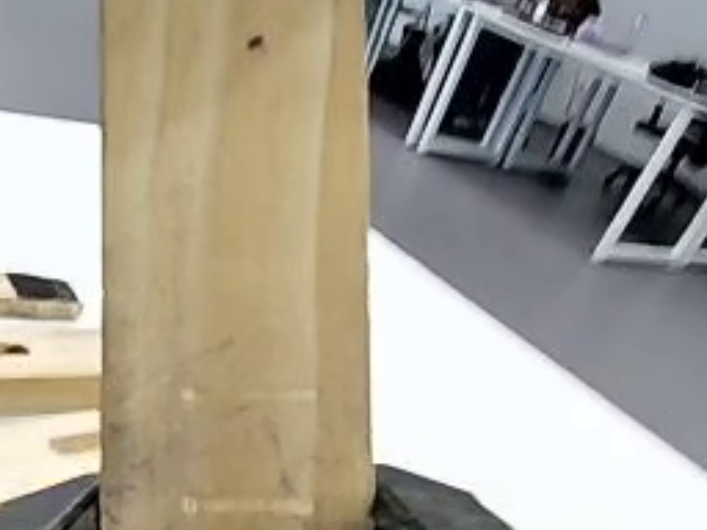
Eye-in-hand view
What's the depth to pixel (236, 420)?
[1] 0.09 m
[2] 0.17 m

[1] 0.09 m

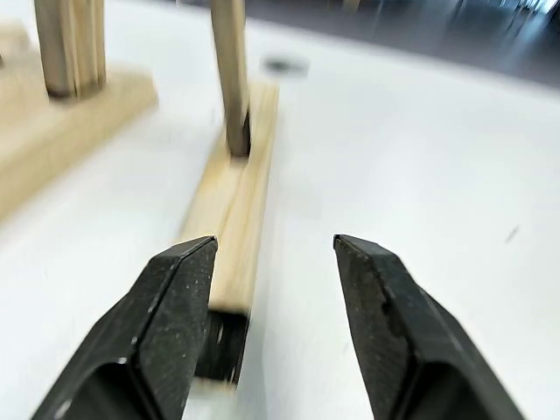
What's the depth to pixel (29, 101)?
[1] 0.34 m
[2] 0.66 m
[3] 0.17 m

[3] 0.17 m

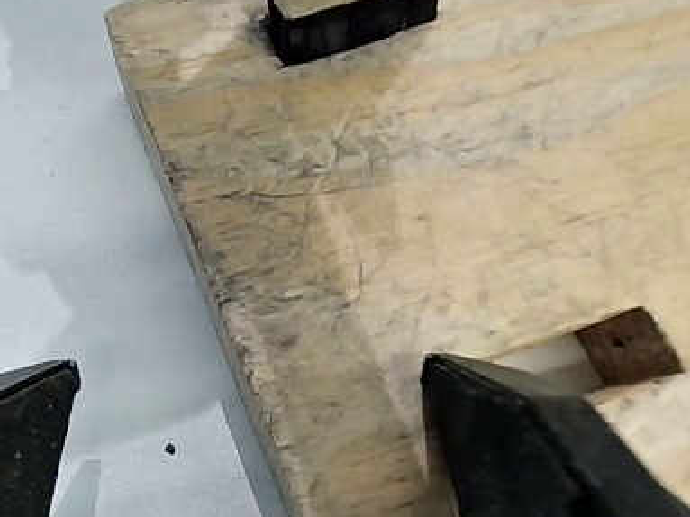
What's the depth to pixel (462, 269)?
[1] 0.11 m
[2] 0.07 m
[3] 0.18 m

[1] 0.11 m

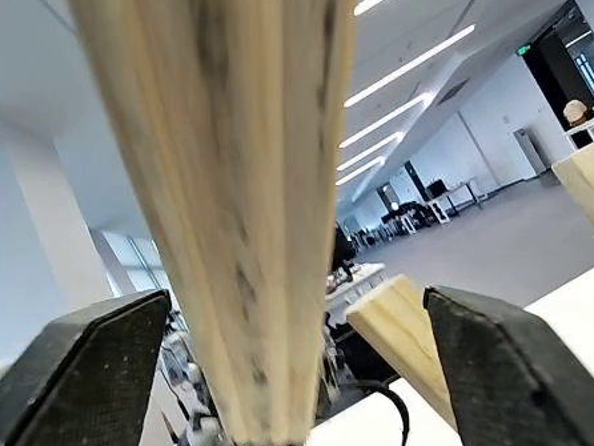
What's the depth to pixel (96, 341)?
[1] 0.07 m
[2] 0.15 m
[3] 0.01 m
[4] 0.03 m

[1] 0.07 m

